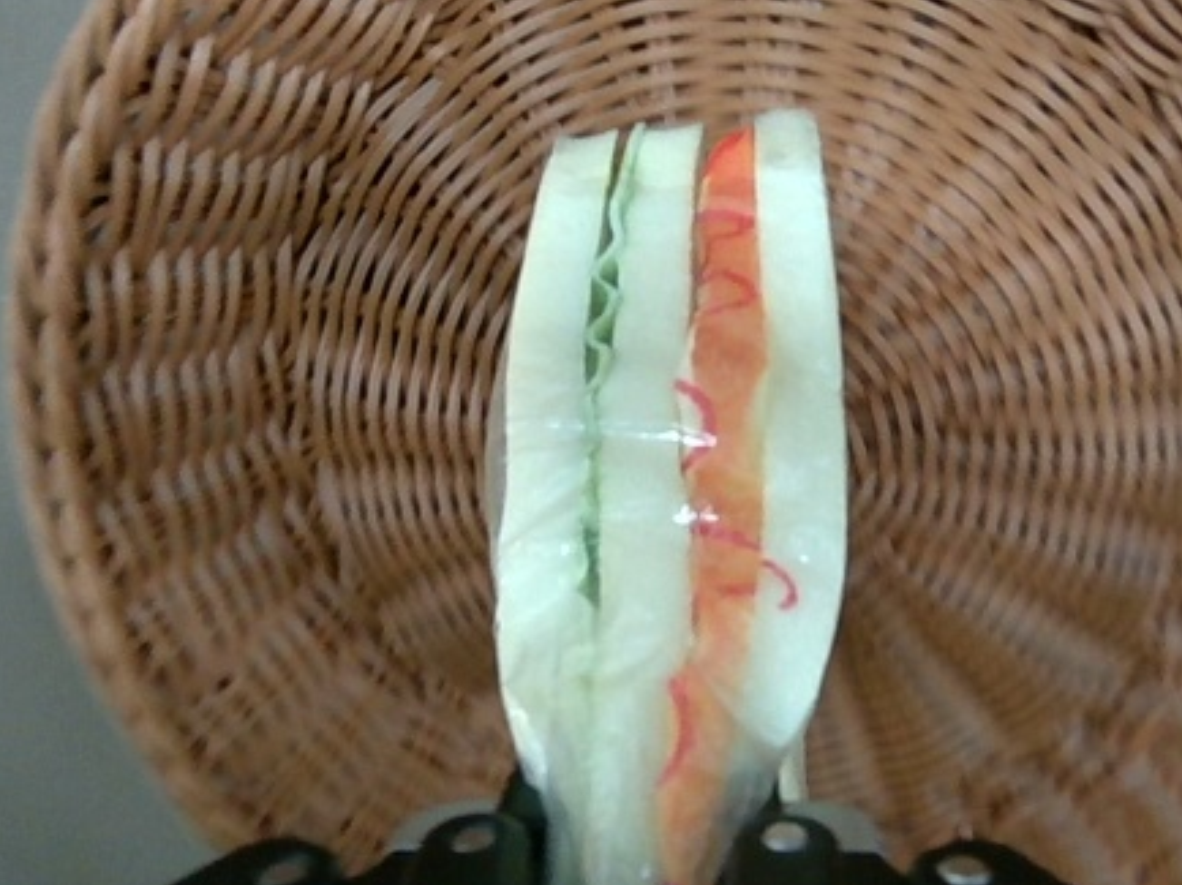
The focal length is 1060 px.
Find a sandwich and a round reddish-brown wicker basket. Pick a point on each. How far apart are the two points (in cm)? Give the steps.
Sandwich: at (671, 540), depth ~ 14.7 cm
Round reddish-brown wicker basket: at (1169, 322), depth ~ 22.8 cm
Gap across the image ~ 10.9 cm
Depth gap = 22.8 - 14.7 = 8.1 cm
Distance = sqrt(gap across the image**2 + depth gap**2) = sqrt(10.9**2 + 8.1**2) = 13.6 cm
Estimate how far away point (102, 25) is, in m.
0.188
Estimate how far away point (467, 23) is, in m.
0.224
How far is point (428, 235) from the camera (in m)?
0.237
